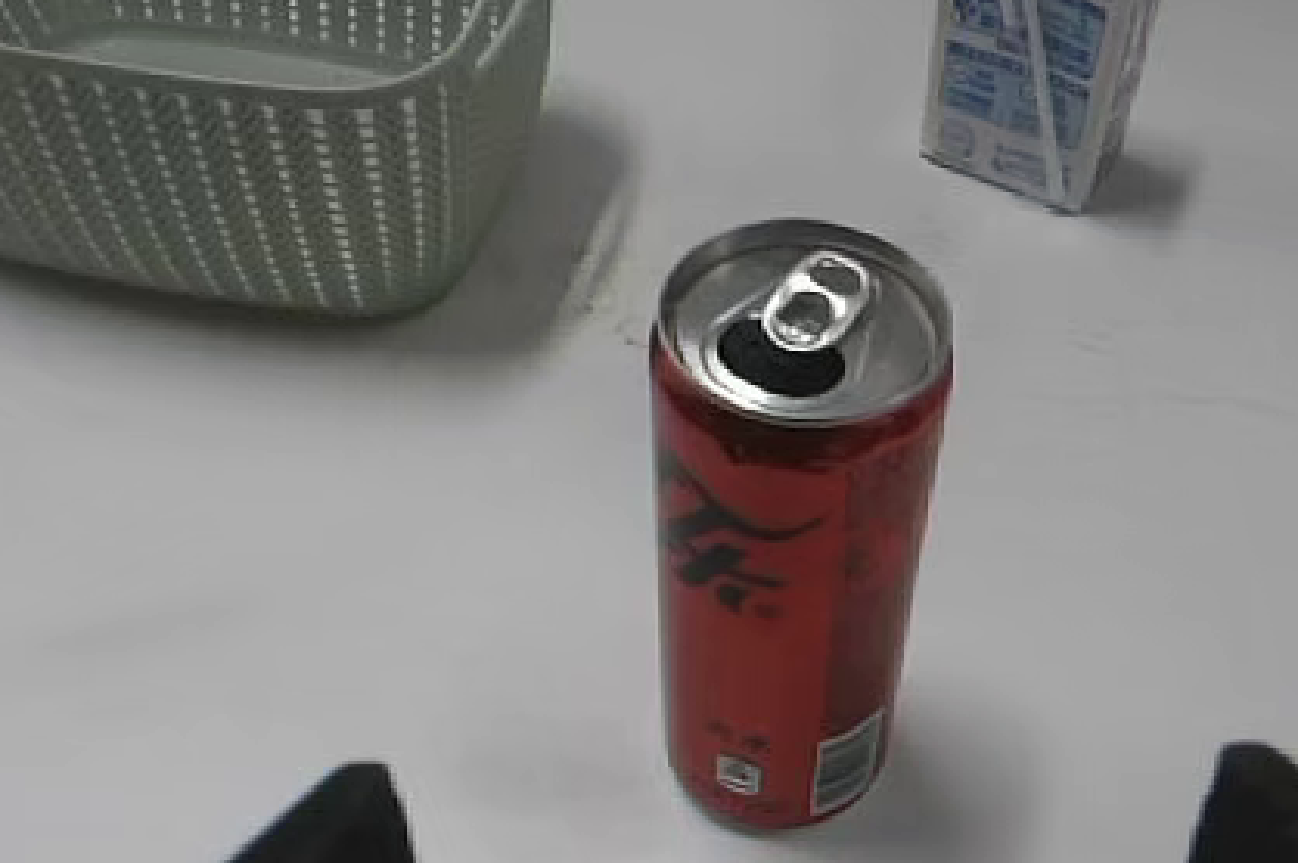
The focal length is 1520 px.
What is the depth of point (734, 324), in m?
0.26
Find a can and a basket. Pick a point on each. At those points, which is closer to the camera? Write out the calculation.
Can: pixel (802, 336), depth ≈ 26.2 cm
Basket: pixel (237, 88), depth ≈ 37.5 cm
Compare the depths: 26.2 < 37.5
Closer to the camera: can
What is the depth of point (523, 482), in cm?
43.1
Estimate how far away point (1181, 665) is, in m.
0.40
